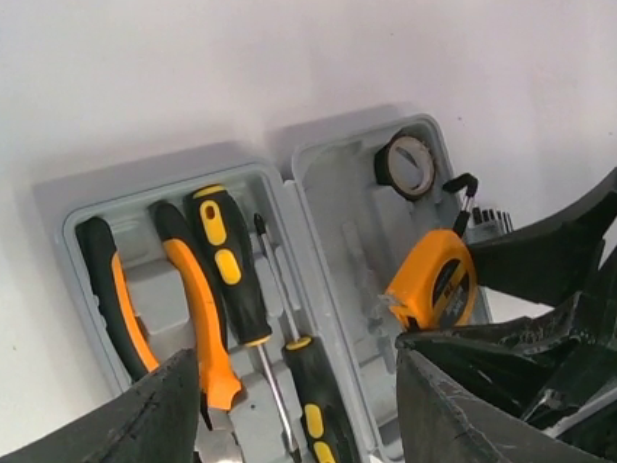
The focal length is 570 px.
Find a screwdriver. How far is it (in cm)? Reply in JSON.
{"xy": [331, 440], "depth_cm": 31.2}
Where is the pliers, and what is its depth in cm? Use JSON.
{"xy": [218, 455], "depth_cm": 28.4}
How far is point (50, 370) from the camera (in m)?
0.264
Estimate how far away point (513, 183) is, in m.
0.442
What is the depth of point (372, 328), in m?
0.353
